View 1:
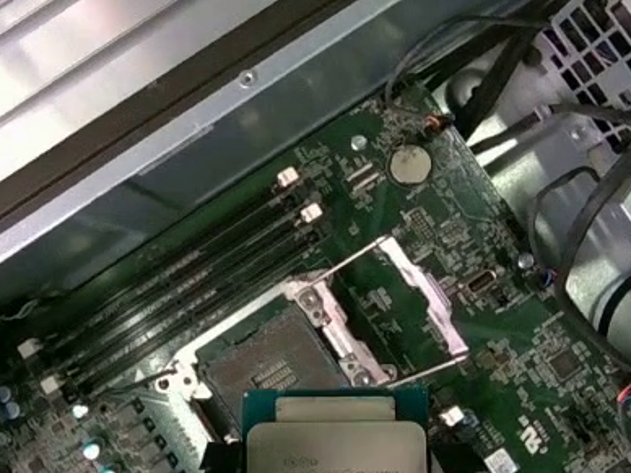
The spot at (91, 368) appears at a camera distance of 31.4 cm.
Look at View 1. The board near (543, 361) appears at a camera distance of 31.8 cm.
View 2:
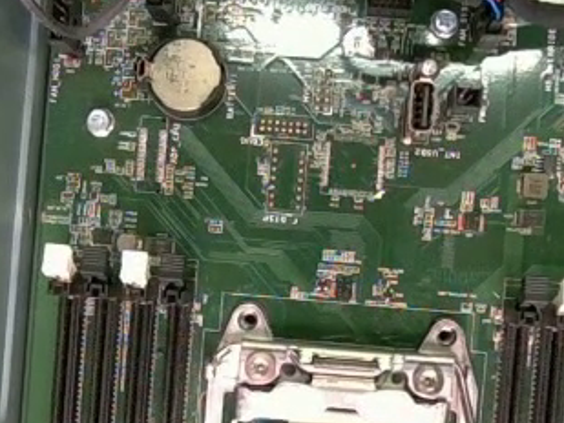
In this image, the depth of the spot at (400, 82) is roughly 20.7 cm.
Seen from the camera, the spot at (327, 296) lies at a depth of 20.2 cm.
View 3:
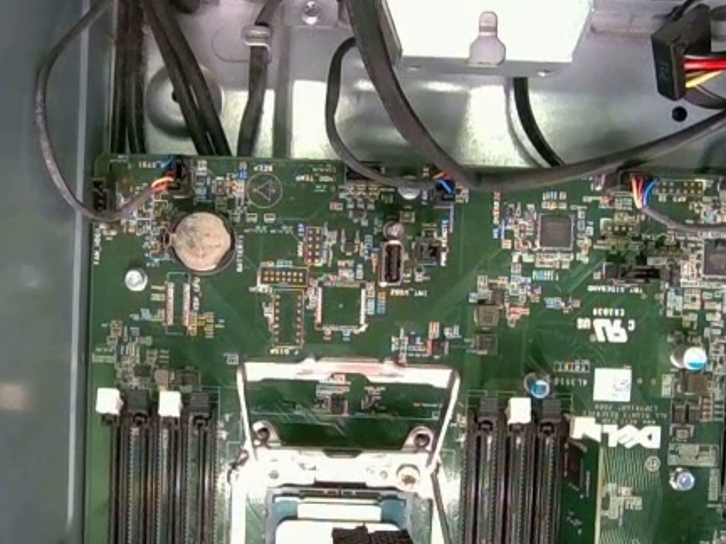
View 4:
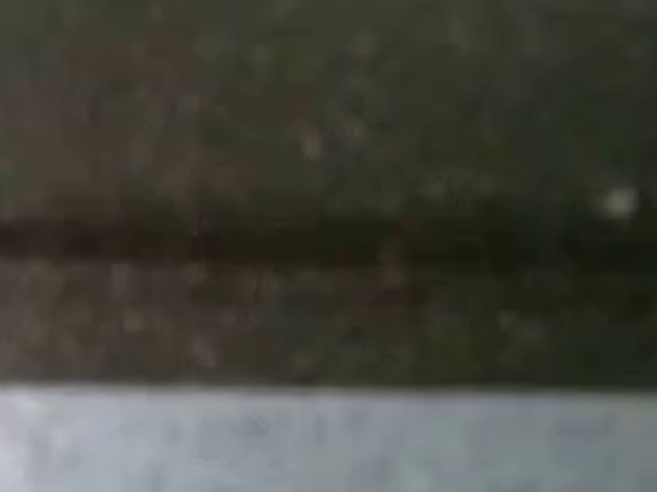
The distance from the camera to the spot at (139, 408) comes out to 2.5 cm.
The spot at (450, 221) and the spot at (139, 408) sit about 0.9 cm from each other.
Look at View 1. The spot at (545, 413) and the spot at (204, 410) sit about 16.6 cm from each other.
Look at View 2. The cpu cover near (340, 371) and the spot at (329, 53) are 8.9 cm apart.
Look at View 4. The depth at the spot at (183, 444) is 2.5 cm.
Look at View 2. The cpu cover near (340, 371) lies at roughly 19.5 cm from the camera.
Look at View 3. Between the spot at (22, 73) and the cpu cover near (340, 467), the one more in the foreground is the spot at (22, 73).
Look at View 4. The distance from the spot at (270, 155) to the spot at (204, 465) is 0.8 cm.
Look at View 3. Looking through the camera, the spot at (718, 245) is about 23.8 cm away.
